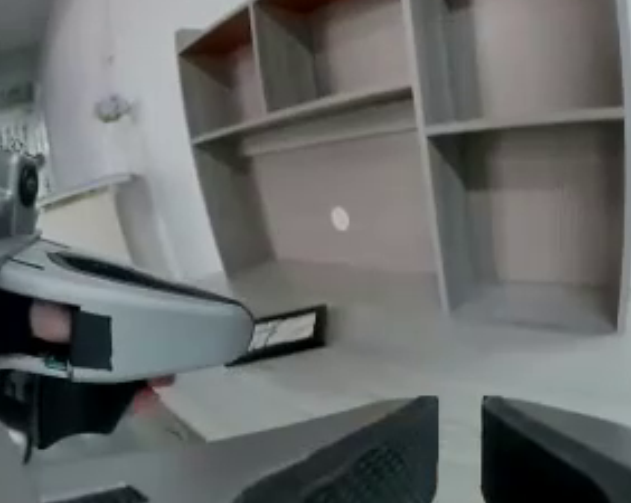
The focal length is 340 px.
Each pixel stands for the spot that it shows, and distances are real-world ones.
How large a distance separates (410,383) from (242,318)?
0.953 feet

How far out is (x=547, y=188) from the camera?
1.379ft

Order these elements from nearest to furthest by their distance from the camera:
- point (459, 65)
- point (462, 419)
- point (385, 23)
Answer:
1. point (462, 419)
2. point (459, 65)
3. point (385, 23)

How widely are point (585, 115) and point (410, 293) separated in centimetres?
41.4

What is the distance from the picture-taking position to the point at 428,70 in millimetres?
405

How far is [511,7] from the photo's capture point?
14.25 inches

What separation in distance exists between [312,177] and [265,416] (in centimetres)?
52.0

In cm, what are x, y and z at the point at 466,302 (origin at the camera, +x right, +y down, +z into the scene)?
(23.3, 8.6, 49.9)

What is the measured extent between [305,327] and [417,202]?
296 millimetres

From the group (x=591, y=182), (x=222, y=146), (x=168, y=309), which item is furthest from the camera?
(x=222, y=146)

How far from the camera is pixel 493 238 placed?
515 mm

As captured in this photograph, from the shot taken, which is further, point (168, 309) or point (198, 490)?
point (168, 309)

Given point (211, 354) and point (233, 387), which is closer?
point (211, 354)

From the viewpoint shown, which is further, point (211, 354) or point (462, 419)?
point (462, 419)

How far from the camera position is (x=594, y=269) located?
404 millimetres

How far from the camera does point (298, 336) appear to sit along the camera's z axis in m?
0.538

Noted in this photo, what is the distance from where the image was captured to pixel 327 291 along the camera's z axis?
69.4 cm

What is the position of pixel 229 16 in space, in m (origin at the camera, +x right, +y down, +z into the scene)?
(-0.197, -0.438, 0.609)

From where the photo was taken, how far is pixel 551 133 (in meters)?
0.387

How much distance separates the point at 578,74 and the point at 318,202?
0.588 meters

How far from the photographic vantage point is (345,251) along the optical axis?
0.788 metres

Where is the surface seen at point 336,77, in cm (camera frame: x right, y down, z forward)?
(2.3, -33.8, 63.2)

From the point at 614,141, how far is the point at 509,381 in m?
0.361
